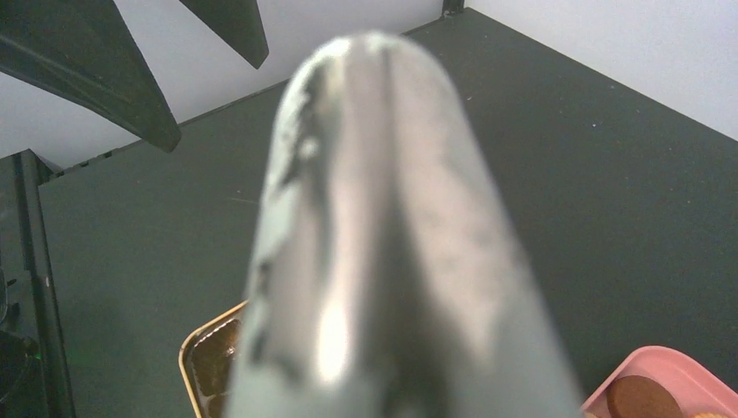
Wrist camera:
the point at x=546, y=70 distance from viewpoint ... 54cm
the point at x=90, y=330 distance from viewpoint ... 33cm
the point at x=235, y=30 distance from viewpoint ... 20cm
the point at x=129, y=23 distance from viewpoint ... 46cm
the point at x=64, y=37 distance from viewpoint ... 12cm
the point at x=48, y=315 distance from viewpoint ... 34cm
